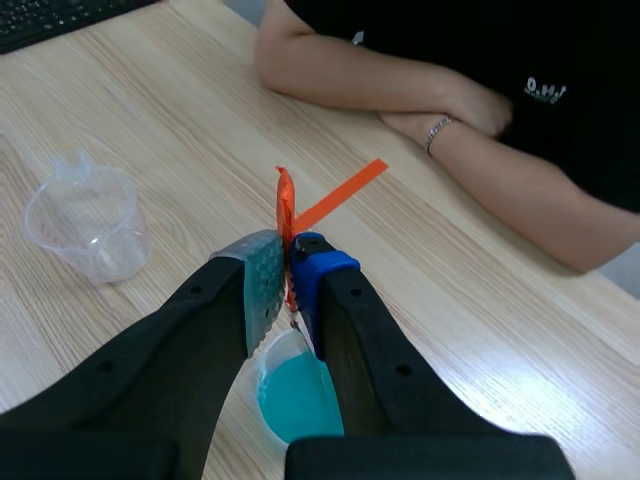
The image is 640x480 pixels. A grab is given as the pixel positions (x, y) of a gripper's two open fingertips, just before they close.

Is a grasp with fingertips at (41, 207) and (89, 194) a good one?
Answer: No

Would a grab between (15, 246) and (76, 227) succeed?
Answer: Yes

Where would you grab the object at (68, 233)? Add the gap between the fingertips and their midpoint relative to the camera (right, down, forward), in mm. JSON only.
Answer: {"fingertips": [[117, 213], [150, 196]], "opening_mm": 34, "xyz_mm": [-190, -33, 385]}

